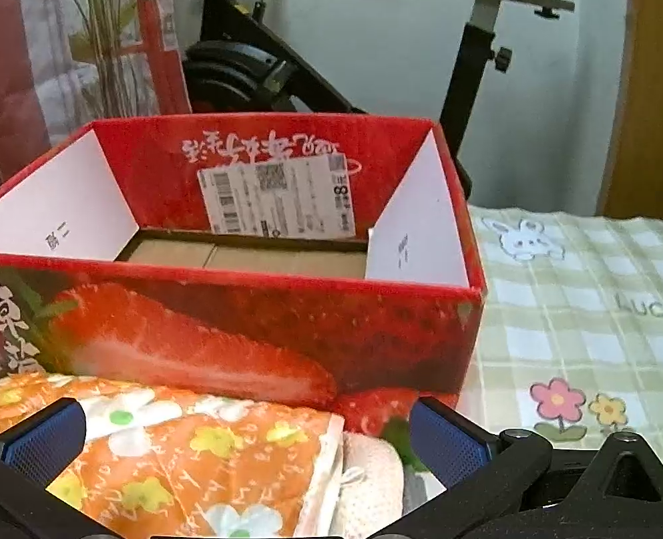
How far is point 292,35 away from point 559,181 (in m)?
0.840

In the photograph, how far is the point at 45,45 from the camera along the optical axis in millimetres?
677

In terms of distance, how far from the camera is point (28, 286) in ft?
0.728

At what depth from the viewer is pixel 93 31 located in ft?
2.521

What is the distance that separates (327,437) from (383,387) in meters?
0.036

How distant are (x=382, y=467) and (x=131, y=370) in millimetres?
139

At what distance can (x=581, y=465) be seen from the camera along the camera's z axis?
3.09 inches

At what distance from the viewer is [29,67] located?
657 millimetres

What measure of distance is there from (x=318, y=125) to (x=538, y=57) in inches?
39.60

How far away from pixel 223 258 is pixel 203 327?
229 millimetres

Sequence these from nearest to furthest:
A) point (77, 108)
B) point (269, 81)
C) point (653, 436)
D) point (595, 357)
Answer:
point (653, 436), point (595, 357), point (77, 108), point (269, 81)

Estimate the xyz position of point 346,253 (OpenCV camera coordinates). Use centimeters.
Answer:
(1.4, -1.4, 44.5)

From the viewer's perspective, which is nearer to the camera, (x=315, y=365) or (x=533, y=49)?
(x=315, y=365)

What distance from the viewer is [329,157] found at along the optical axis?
40.5cm

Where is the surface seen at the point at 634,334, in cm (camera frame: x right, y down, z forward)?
(25.8, 5.1, 36.1)

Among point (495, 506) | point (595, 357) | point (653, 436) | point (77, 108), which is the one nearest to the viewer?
point (495, 506)

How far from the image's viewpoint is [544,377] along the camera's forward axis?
32.9 centimetres

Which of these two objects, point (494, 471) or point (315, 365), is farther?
point (315, 365)

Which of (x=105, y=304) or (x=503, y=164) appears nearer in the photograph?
(x=105, y=304)

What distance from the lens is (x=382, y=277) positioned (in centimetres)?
34.2

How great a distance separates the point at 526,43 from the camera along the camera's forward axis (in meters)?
1.110

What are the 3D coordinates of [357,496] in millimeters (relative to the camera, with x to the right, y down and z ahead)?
(14, 97, 200)

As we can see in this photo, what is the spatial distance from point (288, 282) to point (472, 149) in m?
1.232
